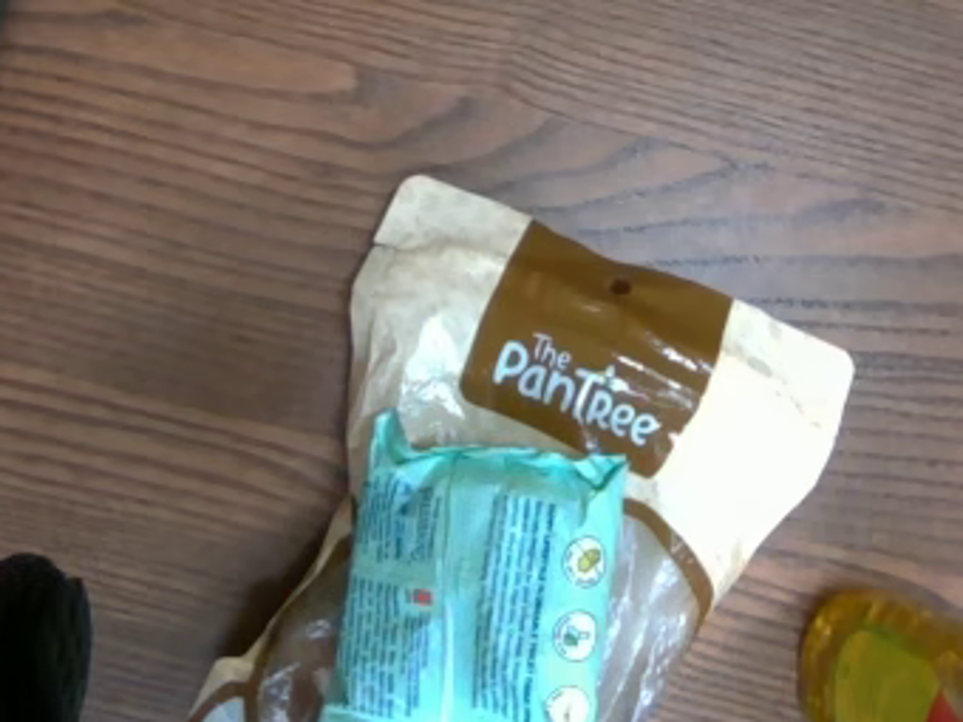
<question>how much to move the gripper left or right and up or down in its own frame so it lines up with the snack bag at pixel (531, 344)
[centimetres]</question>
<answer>The sideways and vertical offset from the gripper's axis to the snack bag at pixel (531, 344) is 0.5 cm to the right and 6.2 cm down.</answer>
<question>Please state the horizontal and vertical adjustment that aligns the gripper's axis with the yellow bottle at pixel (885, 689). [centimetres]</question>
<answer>The gripper should go 10.4 cm to the right and 14.0 cm down.</answer>
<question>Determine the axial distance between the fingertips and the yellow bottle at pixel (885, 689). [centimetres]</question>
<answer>It's 10.8 cm.</answer>
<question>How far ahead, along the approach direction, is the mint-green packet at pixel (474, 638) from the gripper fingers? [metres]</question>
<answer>About 0.106 m along the axis.</answer>
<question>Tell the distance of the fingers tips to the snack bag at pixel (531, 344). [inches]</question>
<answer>7.0 in.</answer>
